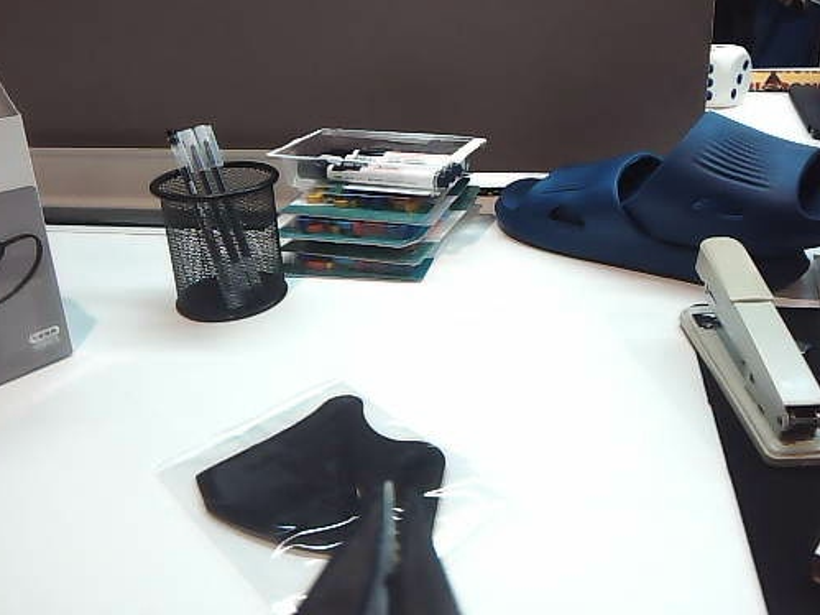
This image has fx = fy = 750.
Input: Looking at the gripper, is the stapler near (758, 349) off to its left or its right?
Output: right
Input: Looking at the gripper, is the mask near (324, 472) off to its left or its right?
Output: left
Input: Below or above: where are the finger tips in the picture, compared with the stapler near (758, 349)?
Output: below
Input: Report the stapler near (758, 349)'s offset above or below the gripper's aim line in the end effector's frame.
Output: down 18.8 cm
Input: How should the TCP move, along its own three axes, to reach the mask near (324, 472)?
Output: left 6.7 cm, down 23.4 cm, forward 19.9 cm
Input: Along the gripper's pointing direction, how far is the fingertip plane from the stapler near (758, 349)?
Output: 24.7 cm
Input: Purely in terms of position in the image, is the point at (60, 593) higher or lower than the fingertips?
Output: lower
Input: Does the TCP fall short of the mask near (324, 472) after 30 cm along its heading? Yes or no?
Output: no
